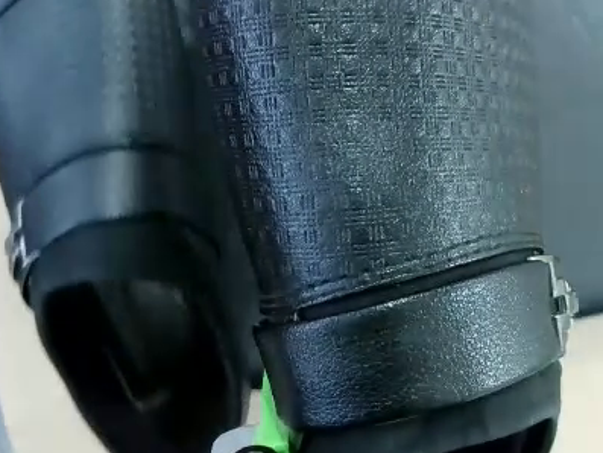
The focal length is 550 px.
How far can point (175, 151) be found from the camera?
0.585 ft

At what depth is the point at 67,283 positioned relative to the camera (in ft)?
0.515

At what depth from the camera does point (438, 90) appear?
0.297 feet

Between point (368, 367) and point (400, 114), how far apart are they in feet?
0.140

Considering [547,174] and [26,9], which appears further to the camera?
[547,174]

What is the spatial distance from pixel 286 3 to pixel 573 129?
0.231 m

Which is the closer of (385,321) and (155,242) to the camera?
(385,321)

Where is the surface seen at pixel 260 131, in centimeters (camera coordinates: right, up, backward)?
(-0.7, 1.7, -9.5)

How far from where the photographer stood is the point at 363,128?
90 millimetres

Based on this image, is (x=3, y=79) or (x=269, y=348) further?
(x=3, y=79)

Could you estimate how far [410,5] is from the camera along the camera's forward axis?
0.292ft

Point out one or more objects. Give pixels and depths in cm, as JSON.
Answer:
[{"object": "shoe", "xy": [372, 125], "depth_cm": 9.0}]

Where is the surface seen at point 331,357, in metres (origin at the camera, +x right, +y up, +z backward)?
(0.005, -0.023, -0.093)

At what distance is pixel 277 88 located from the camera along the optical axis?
0.093m

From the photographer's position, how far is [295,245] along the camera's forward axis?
3.75 inches

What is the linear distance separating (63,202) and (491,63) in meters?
0.135

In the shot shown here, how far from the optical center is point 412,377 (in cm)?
9.0

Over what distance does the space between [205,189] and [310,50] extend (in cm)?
10.3
